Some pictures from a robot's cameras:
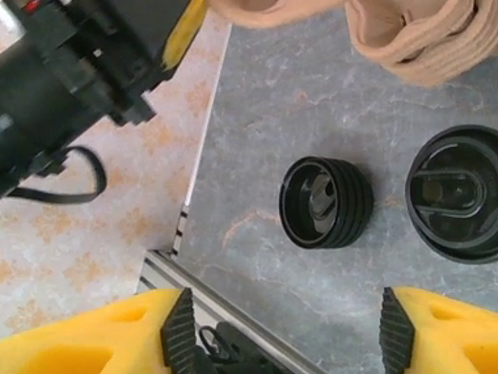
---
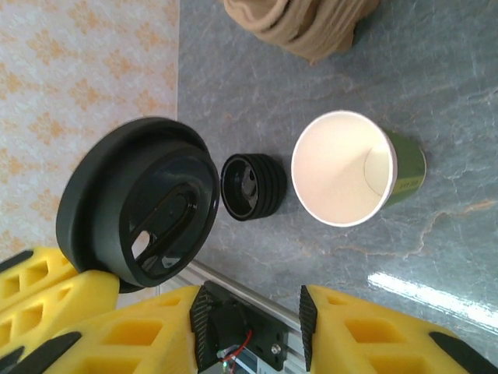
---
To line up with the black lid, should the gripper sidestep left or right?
left
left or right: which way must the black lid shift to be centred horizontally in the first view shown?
left
